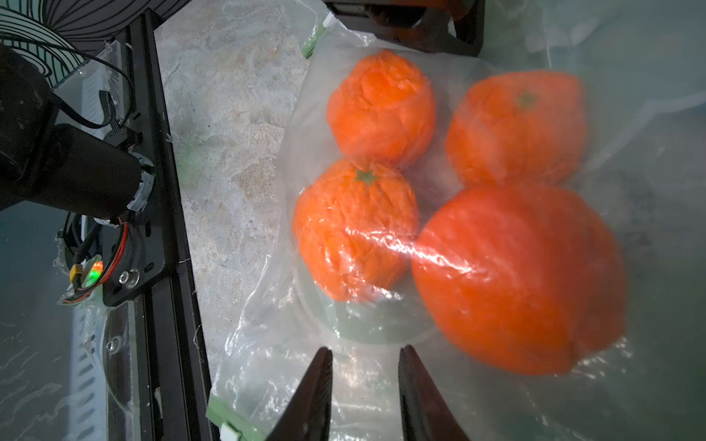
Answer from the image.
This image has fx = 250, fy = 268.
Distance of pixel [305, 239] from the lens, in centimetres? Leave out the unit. 12
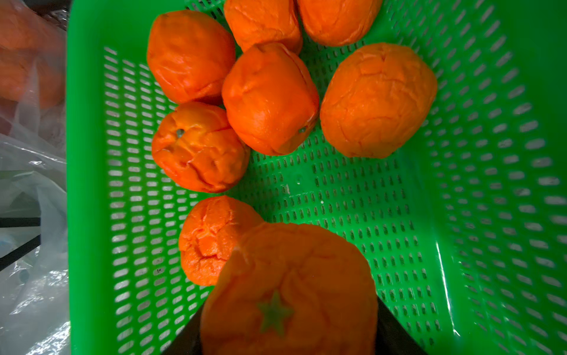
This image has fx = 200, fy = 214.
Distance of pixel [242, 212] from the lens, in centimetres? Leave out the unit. 15
